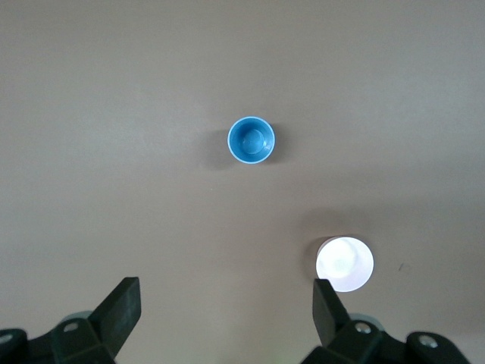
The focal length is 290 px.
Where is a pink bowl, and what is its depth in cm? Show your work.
Pixel: (345, 264)
Endpoints: (316, 264), (373, 264)
Apparent span = 373 − 316 = 57 px
Actual span ≈ 11.8 cm
Distance from the camera = focal length × actual span / apparent span = 290 × 11.8 / 57 = 60.0 cm
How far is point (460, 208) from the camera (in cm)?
62.7
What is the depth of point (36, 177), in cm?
63.6
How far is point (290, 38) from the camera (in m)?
0.590
